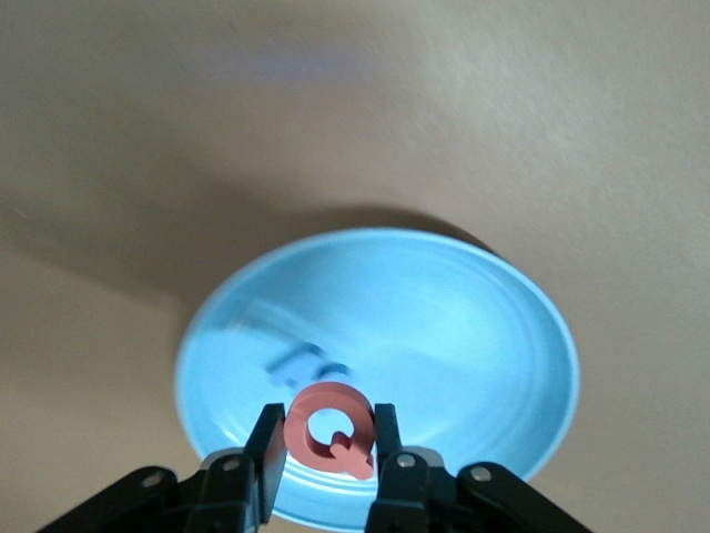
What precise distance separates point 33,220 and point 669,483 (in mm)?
386

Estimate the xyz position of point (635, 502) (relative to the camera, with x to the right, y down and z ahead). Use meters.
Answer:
(0.181, 0.153, 0.278)

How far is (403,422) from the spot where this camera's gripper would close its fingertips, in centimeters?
8.7

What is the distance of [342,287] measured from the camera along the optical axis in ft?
0.652

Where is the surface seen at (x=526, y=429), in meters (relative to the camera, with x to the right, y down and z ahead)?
(0.090, 0.086, 0.228)

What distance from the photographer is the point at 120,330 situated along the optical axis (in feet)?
0.712

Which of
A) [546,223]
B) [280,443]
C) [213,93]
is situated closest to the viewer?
[280,443]

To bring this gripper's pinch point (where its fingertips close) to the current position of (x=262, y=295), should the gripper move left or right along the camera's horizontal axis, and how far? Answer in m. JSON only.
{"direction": "left", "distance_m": 0.032}

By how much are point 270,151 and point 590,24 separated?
0.432 feet

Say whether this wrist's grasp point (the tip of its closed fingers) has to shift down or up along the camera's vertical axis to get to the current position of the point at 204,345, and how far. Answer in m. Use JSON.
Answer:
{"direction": "up", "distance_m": 0.024}

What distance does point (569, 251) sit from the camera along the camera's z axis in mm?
199

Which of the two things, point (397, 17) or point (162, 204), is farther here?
point (162, 204)

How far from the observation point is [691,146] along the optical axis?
0.583ft

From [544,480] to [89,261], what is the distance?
0.942 ft

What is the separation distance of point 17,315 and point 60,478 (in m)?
0.122

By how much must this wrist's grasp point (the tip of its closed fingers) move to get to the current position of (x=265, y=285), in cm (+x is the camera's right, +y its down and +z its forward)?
(-3.0, -5.2, 2.6)

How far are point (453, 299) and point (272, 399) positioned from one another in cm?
10.9

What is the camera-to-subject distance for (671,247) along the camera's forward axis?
0.198 metres

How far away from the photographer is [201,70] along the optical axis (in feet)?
0.540

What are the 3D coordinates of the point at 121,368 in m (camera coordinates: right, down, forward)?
(-0.126, 0.053, 0.228)

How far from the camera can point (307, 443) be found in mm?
147

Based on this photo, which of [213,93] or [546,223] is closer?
[213,93]

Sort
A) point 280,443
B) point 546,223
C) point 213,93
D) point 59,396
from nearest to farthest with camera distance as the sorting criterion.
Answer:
point 280,443 < point 213,93 < point 546,223 < point 59,396

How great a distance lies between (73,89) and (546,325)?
222 mm

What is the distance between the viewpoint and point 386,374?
0.224 meters

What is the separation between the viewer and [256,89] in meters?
0.168
